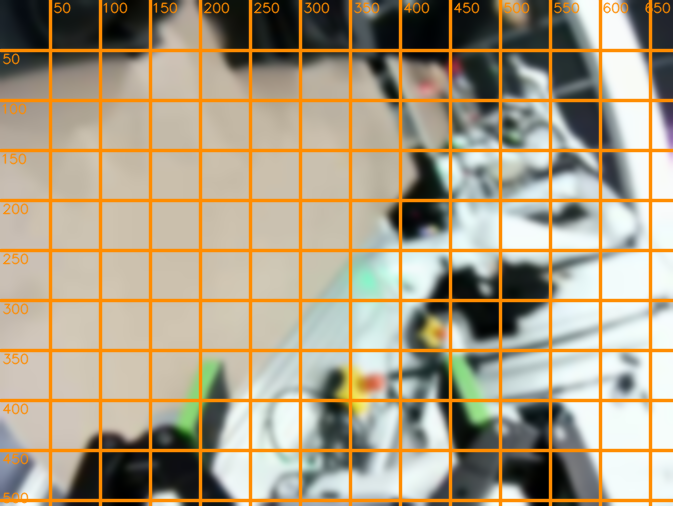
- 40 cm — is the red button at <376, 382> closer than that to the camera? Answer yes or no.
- no
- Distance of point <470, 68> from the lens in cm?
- approx. 428.6 cm
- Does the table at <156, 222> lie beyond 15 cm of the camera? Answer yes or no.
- yes
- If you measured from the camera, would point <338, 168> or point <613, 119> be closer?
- point <338, 168>
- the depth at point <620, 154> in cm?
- approx. 360.5 cm
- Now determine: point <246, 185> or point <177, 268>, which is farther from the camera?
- point <246, 185>
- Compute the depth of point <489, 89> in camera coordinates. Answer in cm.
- approx. 428.4 cm
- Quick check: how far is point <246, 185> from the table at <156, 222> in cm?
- approx. 16.0 cm
